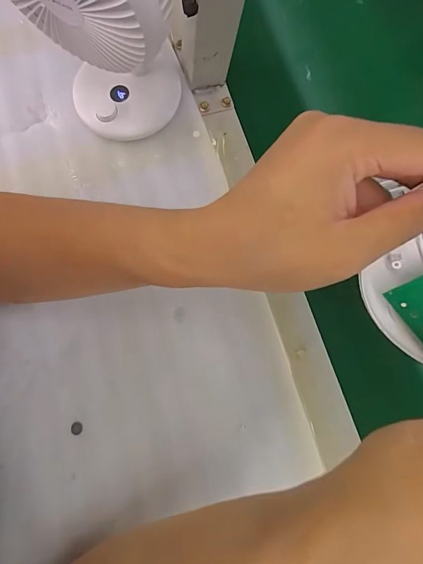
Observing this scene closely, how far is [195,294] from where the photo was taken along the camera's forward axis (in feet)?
1.045

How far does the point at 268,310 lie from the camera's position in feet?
1.045

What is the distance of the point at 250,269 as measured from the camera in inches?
6.99

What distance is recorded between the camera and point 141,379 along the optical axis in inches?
12.85

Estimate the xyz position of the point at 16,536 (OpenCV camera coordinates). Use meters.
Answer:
(-0.158, 0.196, 0.302)

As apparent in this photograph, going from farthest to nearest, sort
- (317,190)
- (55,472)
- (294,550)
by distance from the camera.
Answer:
(55,472), (294,550), (317,190)

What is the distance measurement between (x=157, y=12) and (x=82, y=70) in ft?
0.577

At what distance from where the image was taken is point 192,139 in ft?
1.145

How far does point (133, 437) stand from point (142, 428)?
0.034 feet

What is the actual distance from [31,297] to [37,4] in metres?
0.204

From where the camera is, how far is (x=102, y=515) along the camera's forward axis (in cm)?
29.9

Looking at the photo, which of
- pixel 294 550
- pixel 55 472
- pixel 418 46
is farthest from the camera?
pixel 418 46

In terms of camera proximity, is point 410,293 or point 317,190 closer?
point 317,190

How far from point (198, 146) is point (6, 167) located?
8.54 inches

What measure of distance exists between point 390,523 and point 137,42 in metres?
0.256

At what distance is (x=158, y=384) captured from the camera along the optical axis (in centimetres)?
32.7

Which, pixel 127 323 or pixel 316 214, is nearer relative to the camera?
pixel 316 214

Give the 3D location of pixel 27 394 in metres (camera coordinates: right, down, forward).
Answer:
(-0.164, 0.096, 0.316)

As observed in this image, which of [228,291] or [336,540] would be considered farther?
[228,291]

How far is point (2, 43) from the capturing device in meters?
0.339

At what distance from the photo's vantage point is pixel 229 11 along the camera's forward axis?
0.866 ft

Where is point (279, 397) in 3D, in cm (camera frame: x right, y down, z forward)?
(5.1, 9.0, 32.6)

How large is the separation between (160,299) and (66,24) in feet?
0.743
